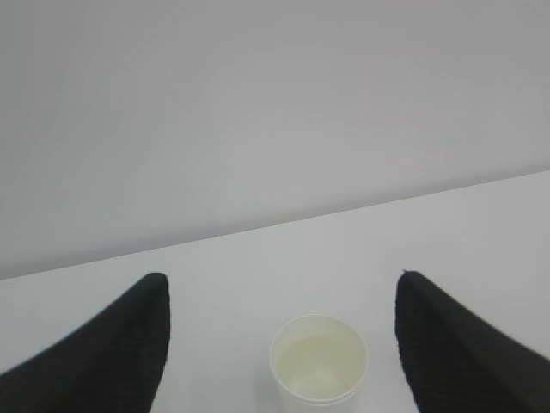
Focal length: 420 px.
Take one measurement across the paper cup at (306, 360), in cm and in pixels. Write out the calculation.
Real size ≈ 7.1 cm
Endpoints: (269, 360), (367, 360)
Size in the image = 367 − 269 = 98 px
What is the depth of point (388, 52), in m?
0.498
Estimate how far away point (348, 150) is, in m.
0.572
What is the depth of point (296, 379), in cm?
38.8
